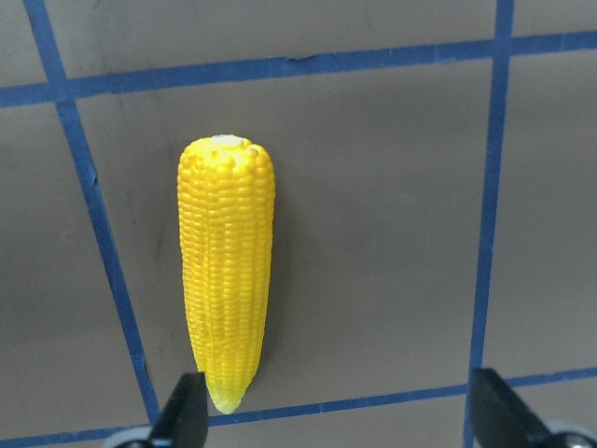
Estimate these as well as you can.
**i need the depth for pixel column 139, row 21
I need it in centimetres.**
21.8

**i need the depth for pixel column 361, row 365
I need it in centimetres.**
31.1

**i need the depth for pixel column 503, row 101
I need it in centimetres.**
24.7

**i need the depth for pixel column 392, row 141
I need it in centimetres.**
25.1

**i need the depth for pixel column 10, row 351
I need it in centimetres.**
28.5

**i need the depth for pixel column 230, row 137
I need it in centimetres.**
21.9

